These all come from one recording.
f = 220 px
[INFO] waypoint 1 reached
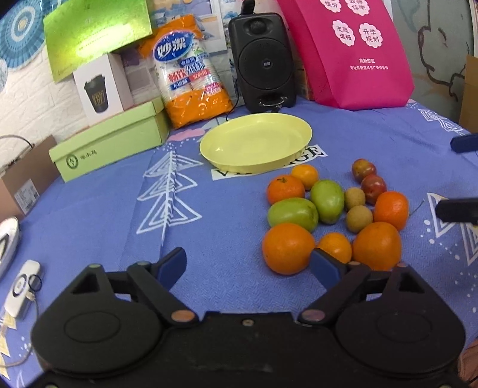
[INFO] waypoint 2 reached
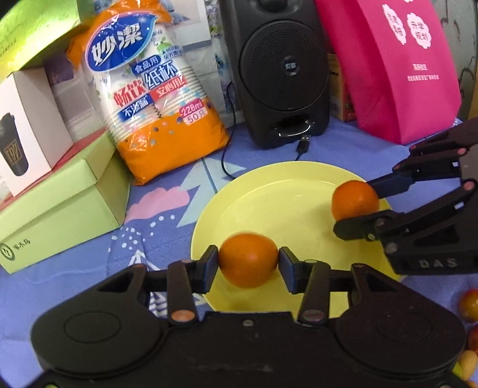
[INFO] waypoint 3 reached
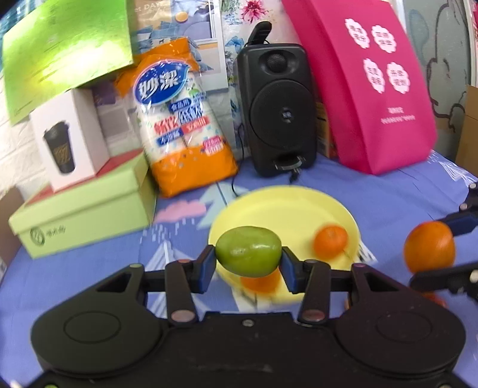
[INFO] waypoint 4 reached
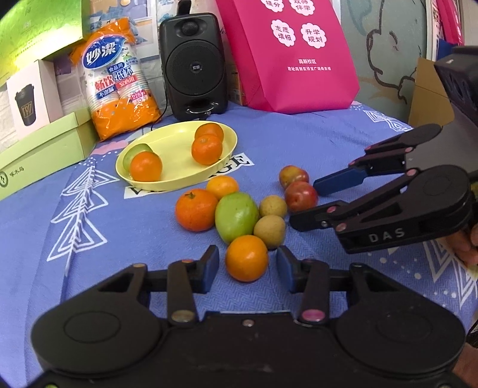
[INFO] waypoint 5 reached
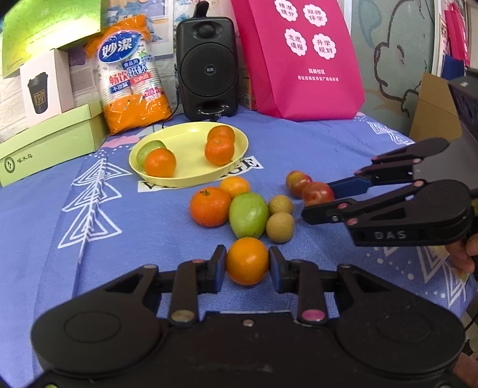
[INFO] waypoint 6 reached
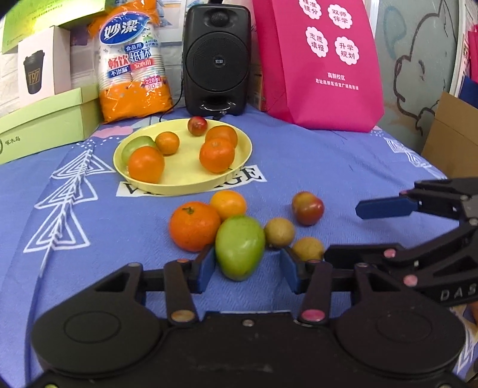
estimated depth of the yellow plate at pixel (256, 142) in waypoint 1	364 millimetres.
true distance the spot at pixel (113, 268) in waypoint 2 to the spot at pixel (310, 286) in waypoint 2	200 millimetres.
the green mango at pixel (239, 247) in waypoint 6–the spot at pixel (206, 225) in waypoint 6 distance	35 millimetres.
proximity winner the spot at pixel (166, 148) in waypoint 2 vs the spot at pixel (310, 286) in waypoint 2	The spot at pixel (310, 286) in waypoint 2.
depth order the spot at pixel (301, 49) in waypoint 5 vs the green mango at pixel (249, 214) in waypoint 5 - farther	The spot at pixel (301, 49) in waypoint 5.
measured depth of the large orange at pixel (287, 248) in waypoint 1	162 millimetres.
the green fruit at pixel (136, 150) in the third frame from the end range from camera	266 millimetres.
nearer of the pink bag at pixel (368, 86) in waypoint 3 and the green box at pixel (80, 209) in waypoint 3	The green box.
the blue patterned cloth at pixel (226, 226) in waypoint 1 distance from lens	229 millimetres.
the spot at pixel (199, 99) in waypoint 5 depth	422 millimetres.
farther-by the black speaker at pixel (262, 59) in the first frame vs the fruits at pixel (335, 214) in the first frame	204 millimetres.
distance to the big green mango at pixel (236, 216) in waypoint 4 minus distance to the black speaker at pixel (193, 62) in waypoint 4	-196 millimetres.
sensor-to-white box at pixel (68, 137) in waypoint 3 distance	254 millimetres.
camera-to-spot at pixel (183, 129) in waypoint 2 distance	265 millimetres.
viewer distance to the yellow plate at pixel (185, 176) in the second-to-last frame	281 millimetres.
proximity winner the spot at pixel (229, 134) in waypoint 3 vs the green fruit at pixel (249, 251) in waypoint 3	The green fruit at pixel (249, 251) in waypoint 3.
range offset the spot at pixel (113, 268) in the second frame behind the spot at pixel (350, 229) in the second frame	40 millimetres.
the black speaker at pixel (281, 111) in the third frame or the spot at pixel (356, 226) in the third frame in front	The spot at pixel (356, 226) in the third frame.
